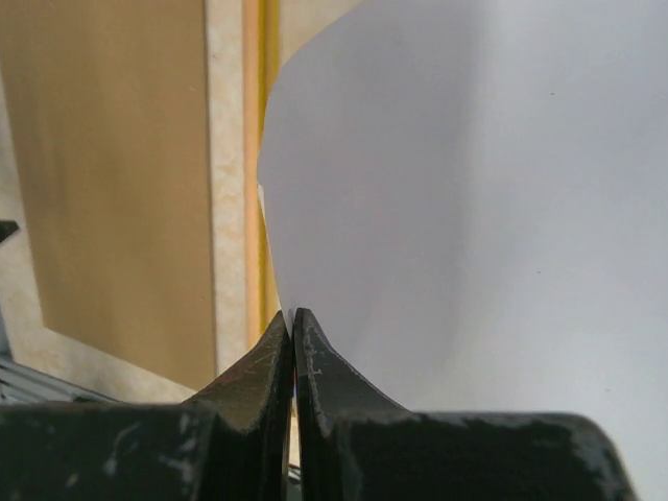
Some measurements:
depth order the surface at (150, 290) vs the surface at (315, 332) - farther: the surface at (150, 290)
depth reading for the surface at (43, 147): 50.0 cm
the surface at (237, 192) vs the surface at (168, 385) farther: the surface at (168, 385)
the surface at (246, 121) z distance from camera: 37.7 cm
